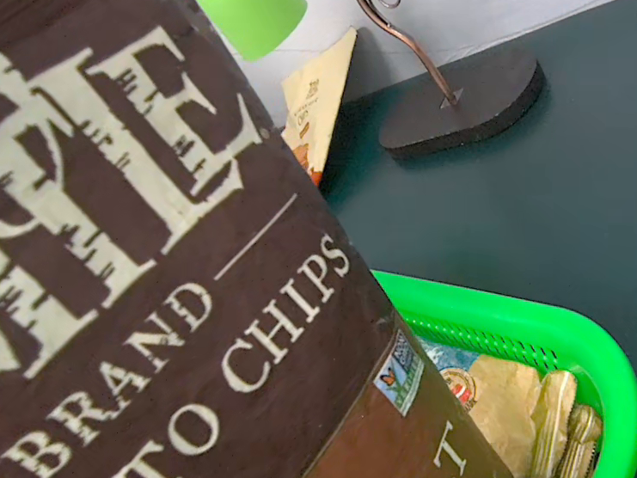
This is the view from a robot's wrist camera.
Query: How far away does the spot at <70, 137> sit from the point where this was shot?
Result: 190mm
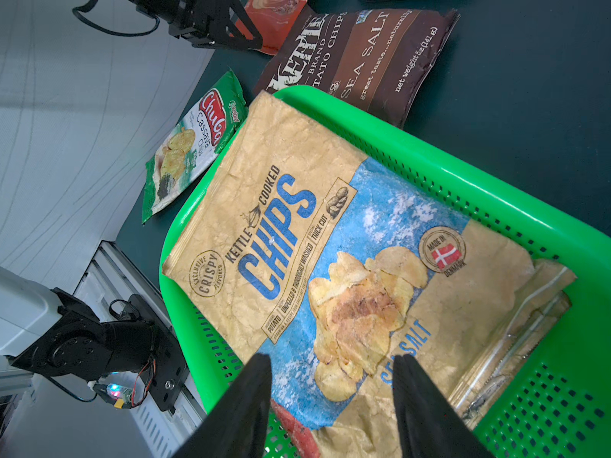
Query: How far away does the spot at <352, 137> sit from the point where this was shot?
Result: 257mm
